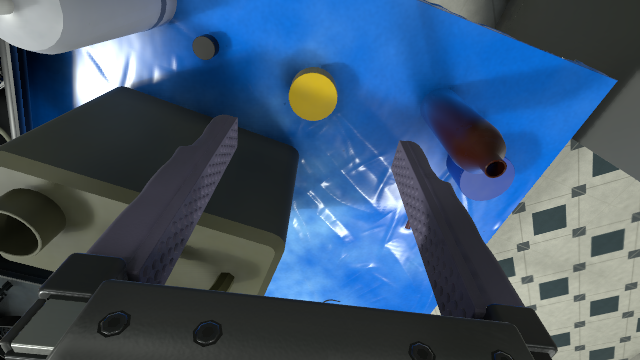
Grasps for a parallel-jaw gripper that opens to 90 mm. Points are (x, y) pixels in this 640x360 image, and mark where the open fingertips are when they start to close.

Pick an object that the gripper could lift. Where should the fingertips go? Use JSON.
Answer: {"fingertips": [[281, 87], [344, 96]]}

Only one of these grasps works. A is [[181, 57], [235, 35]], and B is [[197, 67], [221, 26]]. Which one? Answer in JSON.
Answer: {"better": "B", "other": "blocked"}

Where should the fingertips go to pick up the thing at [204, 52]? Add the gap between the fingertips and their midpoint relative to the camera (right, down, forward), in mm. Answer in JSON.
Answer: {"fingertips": [[195, 64], [221, 26]], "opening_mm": 55, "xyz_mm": [-127, -151, 368]}

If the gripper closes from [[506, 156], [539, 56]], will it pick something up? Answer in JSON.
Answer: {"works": false, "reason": "slips"}

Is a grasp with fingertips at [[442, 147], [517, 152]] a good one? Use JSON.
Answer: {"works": true}

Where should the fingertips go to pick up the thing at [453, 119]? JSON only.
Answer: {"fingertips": [[441, 155], [517, 146]]}

